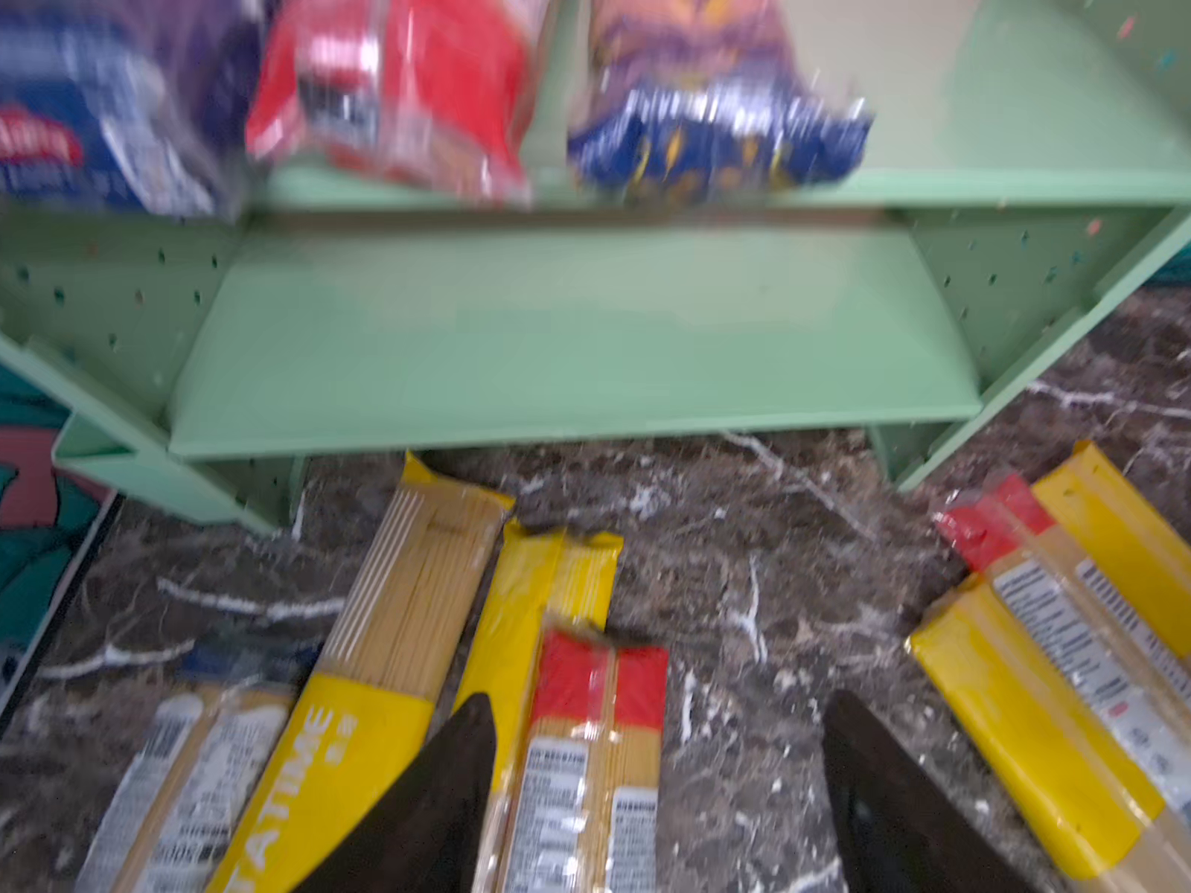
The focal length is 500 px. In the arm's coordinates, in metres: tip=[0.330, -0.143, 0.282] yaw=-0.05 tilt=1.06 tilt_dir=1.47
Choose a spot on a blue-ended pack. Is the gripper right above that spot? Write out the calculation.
Blue-ended pack: pixel (101, 91)
Where the gripper would land: (615, 771)
Offset right in the picture: about -0.135 m
Offset up in the picture: about 0.120 m
Picture right, in the arm's axes = (cos(yaw), sin(yaw)) = (cos(-0.05), sin(-0.05)) = (0.999, -0.050)
Picture up, in the arm's axes = (-sin(yaw), cos(yaw)) = (0.050, 0.999)
Move = offset right * picture right + offset up * picture up = -0.135 * (0.999, -0.050) + 0.120 * (0.050, 0.999) = (-0.129, 0.127) m
Target = tip + move = (0.330, -0.143) + (-0.129, 0.127) = (0.201, -0.016) m
Distance to move = sqrt((-0.129)^2 + 0.127^2) = 0.181 m
Lined up (within 0.02 m)? 0.181 >= 0.02, so no
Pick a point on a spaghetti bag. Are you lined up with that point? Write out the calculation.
Spaghetti bag: pixel (702, 119)
Where the gripper would land: (615, 771)
Offset right in the picture: about 0.011 m
Offset up in the picture: about 0.133 m
Picture right, in the arm's axes = (cos(yaw), sin(yaw)) = (cos(-0.05), sin(-0.05)) = (0.999, -0.050)
Picture up, in the arm's axes = (-sin(yaw), cos(yaw)) = (0.050, 0.999)
Move = offset right * picture right + offset up * picture up = 0.011 * (0.999, -0.050) + 0.133 * (0.050, 0.999) = (0.018, 0.132) m
Target = tip + move = (0.330, -0.143) + (0.018, 0.132) = (0.348, -0.011) m
Distance to move = sqrt(0.018^2 + 0.132^2) = 0.133 m
Lined up (within 0.02 m)? 0.133 >= 0.02, so no
